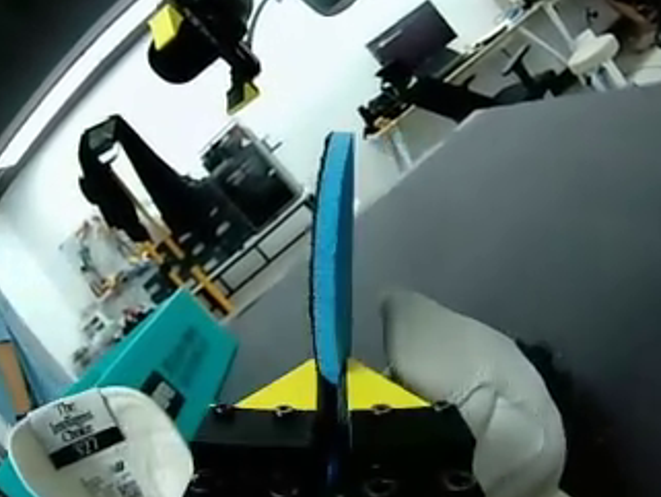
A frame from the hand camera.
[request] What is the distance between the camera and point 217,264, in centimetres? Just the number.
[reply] 277.8
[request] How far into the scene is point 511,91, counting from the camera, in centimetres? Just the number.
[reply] 220.4
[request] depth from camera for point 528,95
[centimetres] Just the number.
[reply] 200.7
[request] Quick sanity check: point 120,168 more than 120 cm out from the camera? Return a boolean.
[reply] True
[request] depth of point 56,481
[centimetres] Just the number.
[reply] 13.7
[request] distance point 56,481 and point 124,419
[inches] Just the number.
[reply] 1.8
